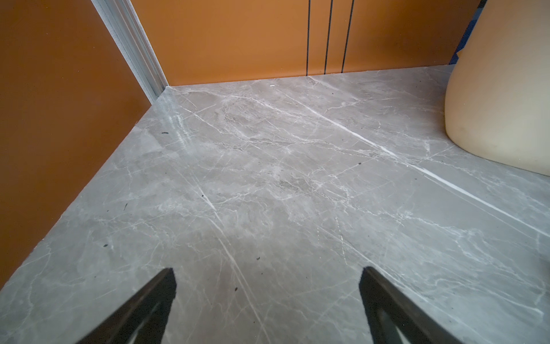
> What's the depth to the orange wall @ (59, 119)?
10.6 in
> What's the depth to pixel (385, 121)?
10.5 in
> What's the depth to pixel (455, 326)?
5.1 in
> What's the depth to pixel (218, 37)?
15.1 in
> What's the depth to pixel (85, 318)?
6.2 in
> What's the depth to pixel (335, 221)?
7.3 in
